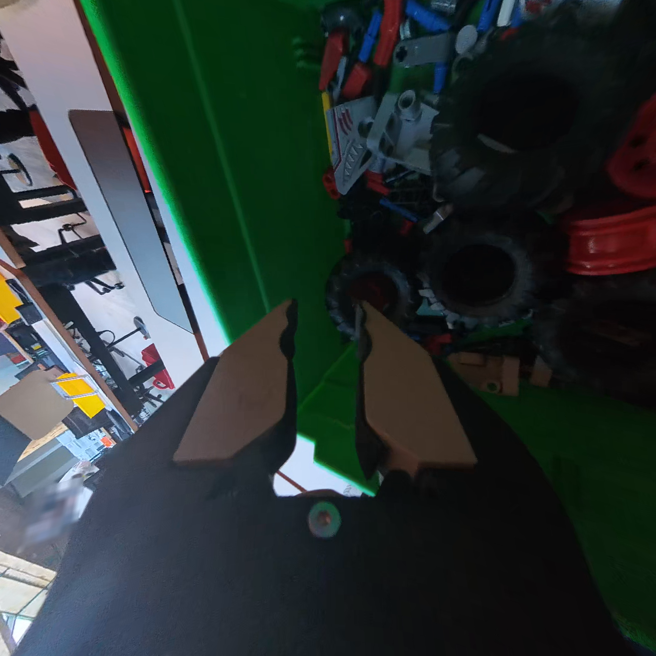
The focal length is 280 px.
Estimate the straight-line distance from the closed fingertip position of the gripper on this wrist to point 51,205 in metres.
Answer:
1.843

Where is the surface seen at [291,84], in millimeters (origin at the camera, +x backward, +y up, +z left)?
(-124, 110, 17)

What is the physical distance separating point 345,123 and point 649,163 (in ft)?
0.380

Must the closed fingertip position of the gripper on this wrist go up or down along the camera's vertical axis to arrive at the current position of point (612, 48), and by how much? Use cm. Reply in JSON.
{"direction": "up", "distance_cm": 6.1}

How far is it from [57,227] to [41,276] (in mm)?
1826

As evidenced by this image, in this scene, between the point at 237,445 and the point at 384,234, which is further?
the point at 384,234

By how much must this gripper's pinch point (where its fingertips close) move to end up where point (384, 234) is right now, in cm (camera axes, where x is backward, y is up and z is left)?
(-0.9, 4.0, -3.4)

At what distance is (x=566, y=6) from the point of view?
0.256ft

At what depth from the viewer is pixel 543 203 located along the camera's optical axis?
0.086 metres

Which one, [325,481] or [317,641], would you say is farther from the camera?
[325,481]

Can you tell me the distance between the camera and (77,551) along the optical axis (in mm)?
49

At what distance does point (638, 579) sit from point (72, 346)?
183.3 centimetres

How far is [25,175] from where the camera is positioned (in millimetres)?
2291

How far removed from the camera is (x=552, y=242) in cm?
10.4

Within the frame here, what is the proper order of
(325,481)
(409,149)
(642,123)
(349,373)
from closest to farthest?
(642,123) → (409,149) → (349,373) → (325,481)

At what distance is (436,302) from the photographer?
0.136 metres

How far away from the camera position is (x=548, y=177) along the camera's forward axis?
3.06 inches

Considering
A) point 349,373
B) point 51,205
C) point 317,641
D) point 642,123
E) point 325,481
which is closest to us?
point 317,641

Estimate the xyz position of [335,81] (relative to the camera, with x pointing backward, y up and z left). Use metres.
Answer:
(-0.135, 0.121, -0.004)

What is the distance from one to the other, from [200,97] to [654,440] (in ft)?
0.770

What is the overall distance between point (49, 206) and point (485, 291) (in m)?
1.901

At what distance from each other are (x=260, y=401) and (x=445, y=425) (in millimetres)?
50

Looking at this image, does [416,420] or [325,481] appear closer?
[416,420]

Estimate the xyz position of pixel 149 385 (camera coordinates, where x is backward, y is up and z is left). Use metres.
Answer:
(-3.680, -0.765, 2.391)

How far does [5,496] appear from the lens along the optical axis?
13.333 feet

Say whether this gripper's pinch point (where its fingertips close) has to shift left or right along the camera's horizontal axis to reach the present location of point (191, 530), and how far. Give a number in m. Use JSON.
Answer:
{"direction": "left", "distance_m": 0.024}

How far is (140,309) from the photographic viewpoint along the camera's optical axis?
46.1 centimetres
